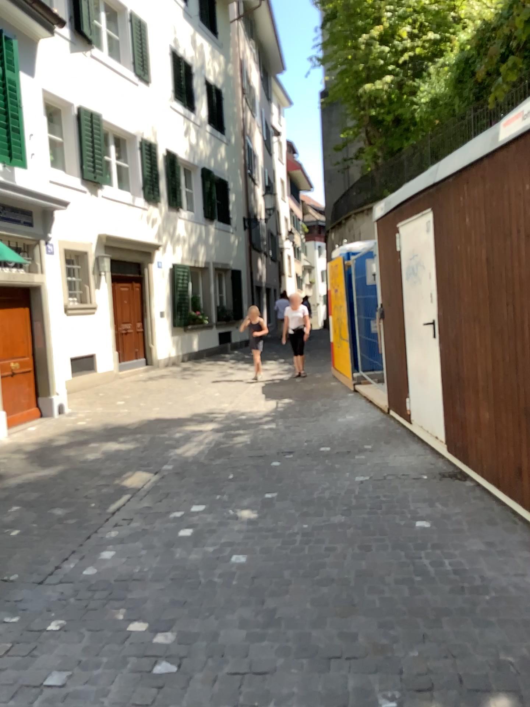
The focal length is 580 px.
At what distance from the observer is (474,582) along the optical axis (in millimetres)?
2961

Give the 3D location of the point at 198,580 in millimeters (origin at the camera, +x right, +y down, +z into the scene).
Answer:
(-376, 1276, 3230)

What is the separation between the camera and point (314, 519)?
397 centimetres

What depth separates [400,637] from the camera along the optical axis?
8.36ft

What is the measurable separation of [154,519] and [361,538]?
1549 millimetres

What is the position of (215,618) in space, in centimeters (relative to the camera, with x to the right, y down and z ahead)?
(-25, 130, 282)

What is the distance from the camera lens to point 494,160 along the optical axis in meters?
3.53

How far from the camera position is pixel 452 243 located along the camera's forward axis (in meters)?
4.34

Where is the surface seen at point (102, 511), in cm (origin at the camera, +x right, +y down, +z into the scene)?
(-127, 124, 448)

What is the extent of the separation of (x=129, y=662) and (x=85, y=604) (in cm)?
65

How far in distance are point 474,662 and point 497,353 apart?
76.0 inches

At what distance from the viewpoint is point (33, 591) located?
329 cm

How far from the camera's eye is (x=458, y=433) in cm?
455

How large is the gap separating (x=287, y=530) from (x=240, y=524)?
14.1 inches

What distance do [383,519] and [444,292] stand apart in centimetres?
187

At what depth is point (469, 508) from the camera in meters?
3.93

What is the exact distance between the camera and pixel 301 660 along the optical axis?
247 centimetres
